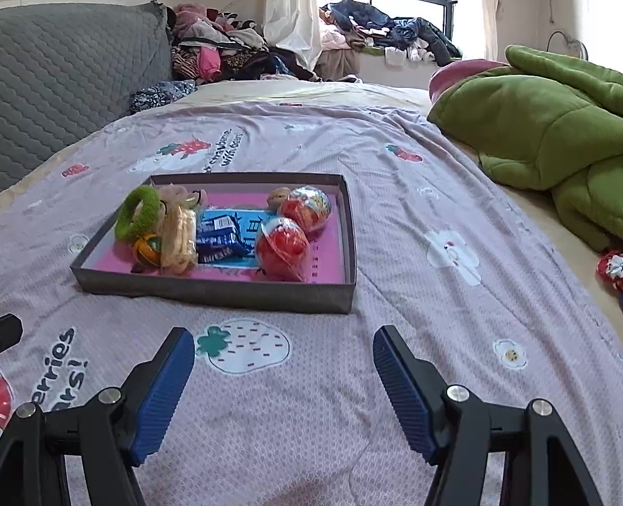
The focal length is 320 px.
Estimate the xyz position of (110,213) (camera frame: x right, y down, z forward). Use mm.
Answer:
(-296, -59, 393)

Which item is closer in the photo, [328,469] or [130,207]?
[328,469]

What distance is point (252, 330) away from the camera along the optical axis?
25.4 centimetres

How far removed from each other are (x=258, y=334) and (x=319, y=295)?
0.06m

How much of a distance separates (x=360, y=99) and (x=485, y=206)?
2.831 ft

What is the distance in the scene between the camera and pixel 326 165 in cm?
53.1

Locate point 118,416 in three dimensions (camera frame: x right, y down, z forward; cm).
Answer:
(-4.9, 4.3, 6.2)

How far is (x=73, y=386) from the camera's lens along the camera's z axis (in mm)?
187

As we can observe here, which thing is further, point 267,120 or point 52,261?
point 267,120

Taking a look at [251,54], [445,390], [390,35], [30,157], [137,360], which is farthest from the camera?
[390,35]

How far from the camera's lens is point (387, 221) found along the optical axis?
1.309 ft

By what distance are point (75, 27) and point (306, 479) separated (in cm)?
143.1

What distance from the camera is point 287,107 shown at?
0.83 metres

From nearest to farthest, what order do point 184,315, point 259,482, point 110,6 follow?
point 259,482 → point 184,315 → point 110,6

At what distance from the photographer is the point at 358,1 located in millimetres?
2397

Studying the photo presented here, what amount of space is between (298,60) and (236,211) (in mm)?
2097

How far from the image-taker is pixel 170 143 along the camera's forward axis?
62.2 cm

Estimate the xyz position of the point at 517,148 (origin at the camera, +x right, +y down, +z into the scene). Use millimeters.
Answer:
(426, -208, 515)

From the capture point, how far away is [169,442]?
16.1 cm

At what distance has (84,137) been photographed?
0.84 meters

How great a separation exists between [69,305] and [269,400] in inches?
9.32

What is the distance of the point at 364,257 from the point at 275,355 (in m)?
0.16

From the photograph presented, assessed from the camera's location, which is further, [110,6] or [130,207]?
[110,6]
